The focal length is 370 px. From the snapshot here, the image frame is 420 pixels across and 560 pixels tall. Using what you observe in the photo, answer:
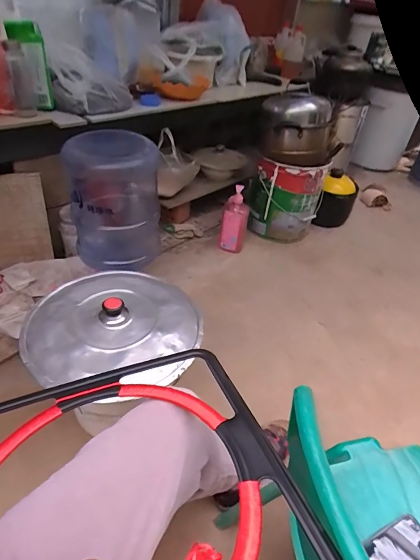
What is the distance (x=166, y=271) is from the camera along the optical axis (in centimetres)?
132.9

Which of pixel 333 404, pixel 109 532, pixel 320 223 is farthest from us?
pixel 320 223

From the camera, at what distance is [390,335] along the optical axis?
115.3 centimetres

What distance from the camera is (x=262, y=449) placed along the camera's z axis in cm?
36.3

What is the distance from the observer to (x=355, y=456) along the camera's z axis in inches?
23.51

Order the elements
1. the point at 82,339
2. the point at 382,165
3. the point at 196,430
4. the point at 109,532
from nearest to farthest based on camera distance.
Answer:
the point at 109,532 → the point at 196,430 → the point at 82,339 → the point at 382,165

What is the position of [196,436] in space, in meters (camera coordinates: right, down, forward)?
(-0.015, 0.180, 0.421)

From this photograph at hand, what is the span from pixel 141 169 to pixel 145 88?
1.726 feet

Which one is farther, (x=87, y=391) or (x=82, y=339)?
(x=82, y=339)

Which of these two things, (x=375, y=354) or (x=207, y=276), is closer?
(x=375, y=354)

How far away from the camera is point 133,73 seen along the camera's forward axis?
1.218 metres

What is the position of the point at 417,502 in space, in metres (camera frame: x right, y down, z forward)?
(0.317, 0.340, 0.560)

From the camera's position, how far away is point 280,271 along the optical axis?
1356 millimetres

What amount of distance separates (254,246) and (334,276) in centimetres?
33.2

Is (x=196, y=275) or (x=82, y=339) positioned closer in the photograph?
(x=82, y=339)

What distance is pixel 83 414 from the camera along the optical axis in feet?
2.380

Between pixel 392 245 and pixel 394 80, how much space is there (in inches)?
43.49

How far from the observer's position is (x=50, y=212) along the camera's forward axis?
1.255 meters

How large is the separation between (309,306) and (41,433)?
86.8cm

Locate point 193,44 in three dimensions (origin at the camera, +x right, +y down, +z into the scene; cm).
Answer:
(-5.7, -80.6, 125.5)

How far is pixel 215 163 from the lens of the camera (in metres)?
1.586

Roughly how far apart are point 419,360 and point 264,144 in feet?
3.035

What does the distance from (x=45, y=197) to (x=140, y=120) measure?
40.0 cm
